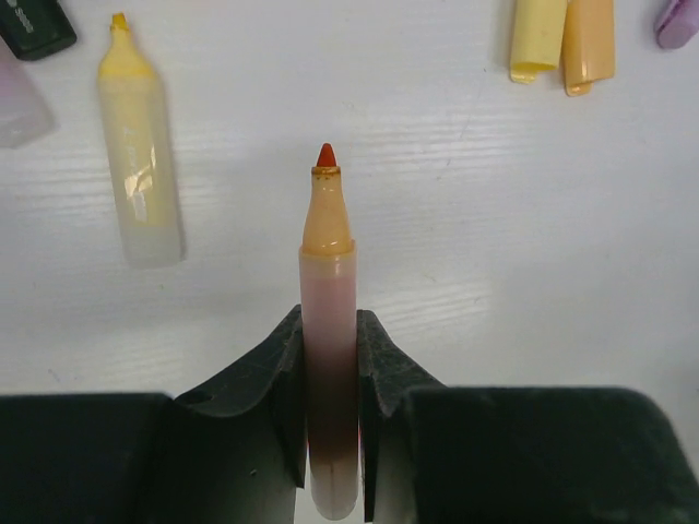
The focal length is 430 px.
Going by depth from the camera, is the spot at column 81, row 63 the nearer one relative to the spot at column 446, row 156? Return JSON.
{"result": true}
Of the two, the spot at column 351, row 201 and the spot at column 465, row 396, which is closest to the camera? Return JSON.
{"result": "spot at column 465, row 396"}
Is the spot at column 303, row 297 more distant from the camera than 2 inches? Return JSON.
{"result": true}
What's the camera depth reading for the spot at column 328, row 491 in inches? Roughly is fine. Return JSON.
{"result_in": 5}
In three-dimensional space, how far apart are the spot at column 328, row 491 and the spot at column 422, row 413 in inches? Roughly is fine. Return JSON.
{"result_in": 4}
